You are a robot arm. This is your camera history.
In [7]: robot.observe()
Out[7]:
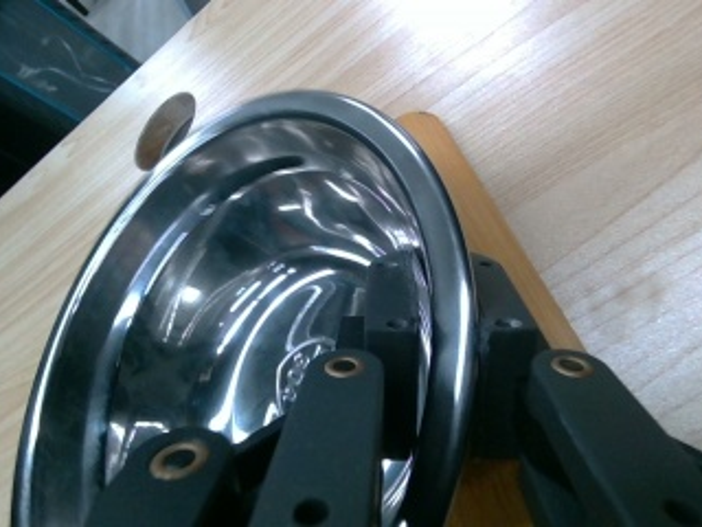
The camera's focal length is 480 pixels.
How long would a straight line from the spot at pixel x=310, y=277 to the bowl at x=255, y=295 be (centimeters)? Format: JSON {"estimate_cm": 2.3}
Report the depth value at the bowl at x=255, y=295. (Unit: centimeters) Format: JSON {"estimate_cm": 17.0}
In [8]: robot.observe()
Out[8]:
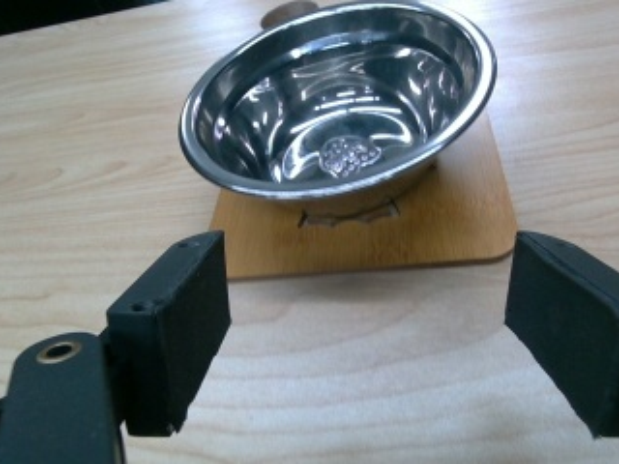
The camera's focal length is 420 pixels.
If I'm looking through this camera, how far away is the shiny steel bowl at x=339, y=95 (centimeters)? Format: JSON {"estimate_cm": 22.4}
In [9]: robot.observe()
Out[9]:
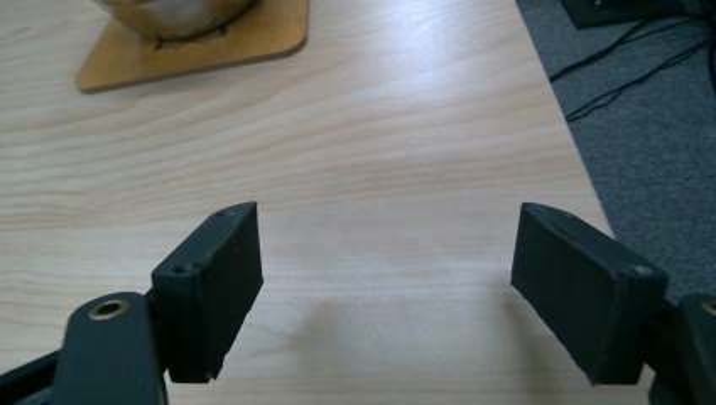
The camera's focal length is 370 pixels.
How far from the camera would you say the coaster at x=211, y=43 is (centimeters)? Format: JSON {"estimate_cm": 20.9}
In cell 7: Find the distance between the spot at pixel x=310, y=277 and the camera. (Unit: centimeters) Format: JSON {"estimate_cm": 16.0}
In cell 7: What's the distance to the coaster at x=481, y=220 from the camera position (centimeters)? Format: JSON {"estimate_cm": 13.1}
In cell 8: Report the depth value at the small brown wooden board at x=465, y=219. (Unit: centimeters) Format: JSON {"estimate_cm": 17.3}
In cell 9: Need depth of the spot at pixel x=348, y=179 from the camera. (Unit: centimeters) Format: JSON {"estimate_cm": 14.5}
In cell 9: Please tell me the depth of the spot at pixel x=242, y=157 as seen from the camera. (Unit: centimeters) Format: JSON {"estimate_cm": 16.1}
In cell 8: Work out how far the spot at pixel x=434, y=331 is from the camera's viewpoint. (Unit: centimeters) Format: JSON {"estimate_cm": 15.2}
